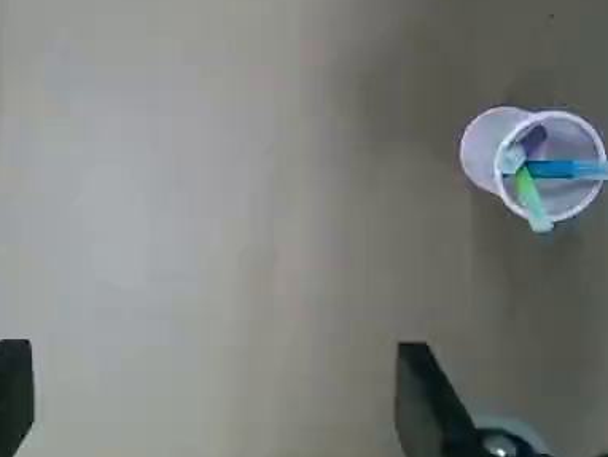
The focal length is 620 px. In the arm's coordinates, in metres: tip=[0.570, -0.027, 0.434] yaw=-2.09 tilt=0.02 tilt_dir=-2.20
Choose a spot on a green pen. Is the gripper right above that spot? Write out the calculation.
Green pen: pixel (530, 195)
Going straight down, the gripper lands at: (243, 144)
Offset right in the picture ≈ 0.236 m
Offset up in the picture ≈ -0.032 m
Picture right, in the arm's axes = (cos(yaw), sin(yaw)) = (cos(-2.09), sin(-2.09)) = (-0.496, -0.868)
Picture up, in the arm's axes = (-sin(yaw), cos(yaw)) = (0.868, -0.496)
Move = offset right × picture right + offset up × picture up = 0.236 × (-0.496, -0.868) + (-0.032) × (0.868, -0.496) = (-0.145, -0.189) m
Goal = tip + move = (0.570, -0.027) + (-0.145, -0.189) = (0.425, -0.216) m
Distance to move = √((-0.145)² + (-0.189)²) = 0.238 m
Lined up (within 0.02 m)? 0.238 ≥ 0.02, so no
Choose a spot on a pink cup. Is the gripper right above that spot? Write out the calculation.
Pink cup: pixel (486, 153)
Going straight down, the gripper lands at: (243, 144)
Offset right in the picture ≈ 0.208 m
Offset up in the picture ≈ -0.002 m
Picture right, in the arm's axes = (cos(yaw), sin(yaw)) = (cos(-2.09), sin(-2.09)) = (-0.496, -0.868)
Picture up, in the arm's axes = (-sin(yaw), cos(yaw)) = (0.868, -0.496)
Move = offset right × picture right + offset up × picture up = 0.208 × (-0.496, -0.868) + (-0.002) × (0.868, -0.496) = (-0.105, -0.180) m
Goal = tip + move = (0.570, -0.027) + (-0.105, -0.180) = (0.465, -0.207) m
Distance to move = √((-0.105)² + (-0.180)²) = 0.208 m
Lined up (within 0.02 m)? 0.208 ≥ 0.02, so no
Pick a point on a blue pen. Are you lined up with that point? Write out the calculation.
Blue pen: pixel (567, 167)
Going straight down, the gripper lands at: (243, 144)
Offset right in the picture ≈ 0.268 m
Offset up in the picture ≈ -0.011 m
Picture right, in the arm's axes = (cos(yaw), sin(yaw)) = (cos(-2.09), sin(-2.09)) = (-0.496, -0.868)
Picture up, in the arm's axes = (-sin(yaw), cos(yaw)) = (0.868, -0.496)
Move = offset right × picture right + offset up × picture up = 0.268 × (-0.496, -0.868) + (-0.011) × (0.868, -0.496) = (-0.142, -0.227) m
Goal = tip + move = (0.570, -0.027) + (-0.142, -0.227) = (0.428, -0.254) m
Distance to move = √((-0.142)² + (-0.227)²) = 0.268 m
Lined up (within 0.02 m)? 0.268 ≥ 0.02, so no
